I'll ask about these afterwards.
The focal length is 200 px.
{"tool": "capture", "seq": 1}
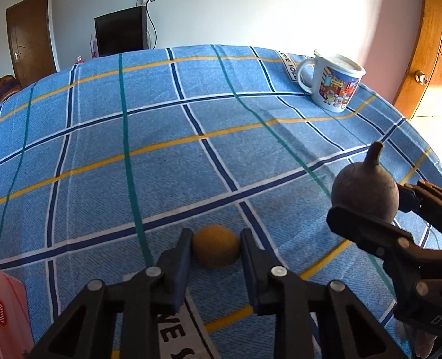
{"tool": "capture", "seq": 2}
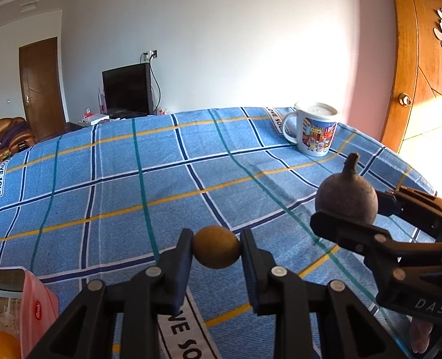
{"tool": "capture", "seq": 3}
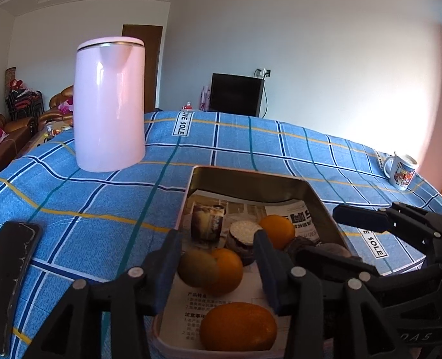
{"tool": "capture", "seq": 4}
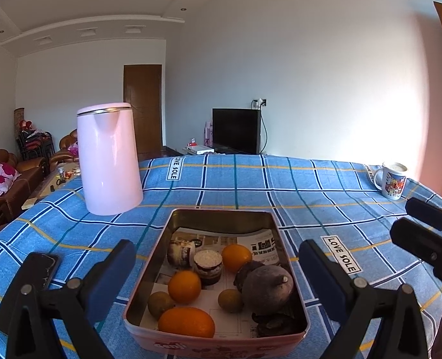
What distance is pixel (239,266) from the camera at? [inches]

8.3

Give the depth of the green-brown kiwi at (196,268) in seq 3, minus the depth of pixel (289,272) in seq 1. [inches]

1.5

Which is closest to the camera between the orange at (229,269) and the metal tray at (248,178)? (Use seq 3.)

orange

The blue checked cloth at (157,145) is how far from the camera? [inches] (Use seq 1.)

7.1

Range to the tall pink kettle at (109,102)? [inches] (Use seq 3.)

9.5

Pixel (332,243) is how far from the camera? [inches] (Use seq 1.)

5.1

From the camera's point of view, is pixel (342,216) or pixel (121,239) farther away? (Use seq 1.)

pixel (121,239)

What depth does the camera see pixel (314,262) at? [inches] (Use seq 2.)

6.4

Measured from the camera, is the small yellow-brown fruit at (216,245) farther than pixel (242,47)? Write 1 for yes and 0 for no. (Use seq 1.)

0

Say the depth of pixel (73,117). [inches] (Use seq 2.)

112.7

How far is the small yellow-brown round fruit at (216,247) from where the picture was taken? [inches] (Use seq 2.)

4.0

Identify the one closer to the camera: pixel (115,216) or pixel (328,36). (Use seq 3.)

pixel (115,216)

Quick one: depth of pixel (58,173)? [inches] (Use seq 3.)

9.6

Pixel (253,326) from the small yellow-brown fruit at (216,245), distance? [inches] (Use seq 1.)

2.2

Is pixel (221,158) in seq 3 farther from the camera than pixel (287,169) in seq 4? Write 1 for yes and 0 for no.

0

